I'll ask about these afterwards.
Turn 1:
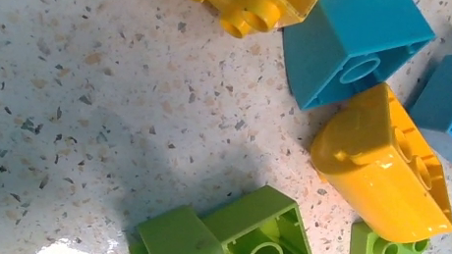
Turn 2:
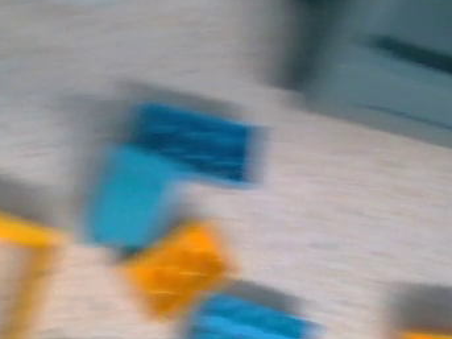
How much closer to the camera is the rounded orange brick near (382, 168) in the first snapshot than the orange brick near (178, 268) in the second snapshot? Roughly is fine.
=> 5 in
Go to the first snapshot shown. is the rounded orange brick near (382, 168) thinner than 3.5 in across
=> yes
